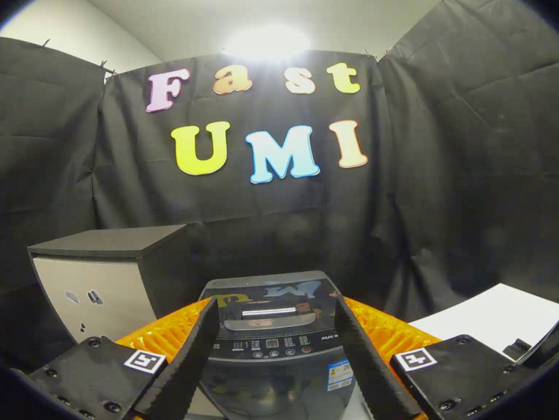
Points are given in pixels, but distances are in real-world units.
Q1. Quick check: how far is pixel column 450, row 182 from pixel column 437, row 151?
A1. 0.171 m.

Q2. Depth reading at pixel column 145, row 313?
A2. 0.380 m.

Q3. need distance pixel column 145, row 313 to pixel column 338, row 198
A3. 0.989 m.

Q4. how far away is pixel column 249, row 53 from the camera in this shot
A4. 1.174 m.

Q5. What's the depth of pixel column 450, row 182 in this frame?
A5. 0.815 m.

Q6. distance from camera to pixel column 303, row 32?
A6. 1.989 m.

